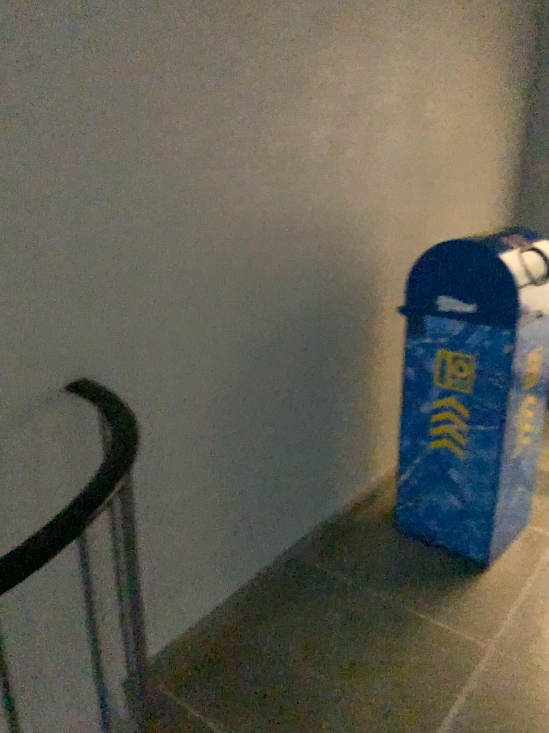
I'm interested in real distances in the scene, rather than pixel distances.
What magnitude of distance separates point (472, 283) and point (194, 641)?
1.34 metres

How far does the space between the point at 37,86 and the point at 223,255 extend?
1.93ft

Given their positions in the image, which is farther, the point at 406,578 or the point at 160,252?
the point at 406,578

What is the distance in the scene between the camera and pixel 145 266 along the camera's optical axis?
1370mm

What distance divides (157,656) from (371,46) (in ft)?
6.14

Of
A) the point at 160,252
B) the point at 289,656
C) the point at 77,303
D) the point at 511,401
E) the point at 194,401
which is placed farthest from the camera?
the point at 511,401

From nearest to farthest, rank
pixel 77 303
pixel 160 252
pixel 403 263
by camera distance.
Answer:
1. pixel 77 303
2. pixel 160 252
3. pixel 403 263

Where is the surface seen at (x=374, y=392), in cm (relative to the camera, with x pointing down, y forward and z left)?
(13, 236, -39)

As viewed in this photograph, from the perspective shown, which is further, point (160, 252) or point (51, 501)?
point (160, 252)

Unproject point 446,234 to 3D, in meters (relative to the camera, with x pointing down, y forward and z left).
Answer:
(-0.52, 2.57, -0.72)

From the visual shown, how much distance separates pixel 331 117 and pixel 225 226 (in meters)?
0.53

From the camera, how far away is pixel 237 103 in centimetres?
149

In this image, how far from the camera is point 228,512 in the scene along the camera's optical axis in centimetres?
180

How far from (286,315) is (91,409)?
2.28 ft

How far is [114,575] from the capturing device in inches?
57.9

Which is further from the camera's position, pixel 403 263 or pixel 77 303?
pixel 403 263

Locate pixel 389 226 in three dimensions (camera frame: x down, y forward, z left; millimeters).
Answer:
(-468, 2182, -410)

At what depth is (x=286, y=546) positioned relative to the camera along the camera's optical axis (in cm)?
208

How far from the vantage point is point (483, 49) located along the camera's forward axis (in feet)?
8.15

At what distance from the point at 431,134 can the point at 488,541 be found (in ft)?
4.79

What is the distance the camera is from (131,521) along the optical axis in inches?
42.4

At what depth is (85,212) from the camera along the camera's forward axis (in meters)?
1.23

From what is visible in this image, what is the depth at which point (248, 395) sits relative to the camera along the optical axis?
176 centimetres
